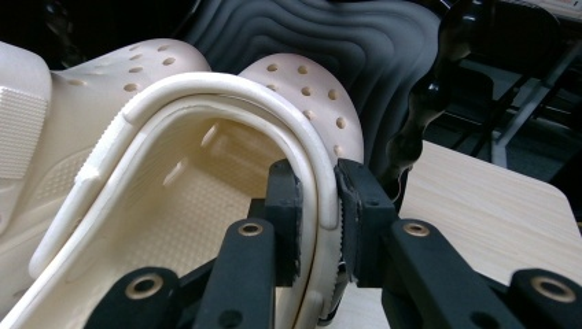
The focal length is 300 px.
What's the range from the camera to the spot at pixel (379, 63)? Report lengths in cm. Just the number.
28.3

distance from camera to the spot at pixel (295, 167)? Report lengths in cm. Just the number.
9.6

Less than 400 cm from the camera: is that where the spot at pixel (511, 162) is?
yep

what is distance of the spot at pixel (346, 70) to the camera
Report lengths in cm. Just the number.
29.2

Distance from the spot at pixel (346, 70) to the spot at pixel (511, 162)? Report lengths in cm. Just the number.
166.6

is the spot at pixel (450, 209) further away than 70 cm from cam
nope

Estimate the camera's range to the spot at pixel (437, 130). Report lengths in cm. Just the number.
112.8

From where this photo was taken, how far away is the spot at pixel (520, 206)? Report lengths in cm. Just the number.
41.8

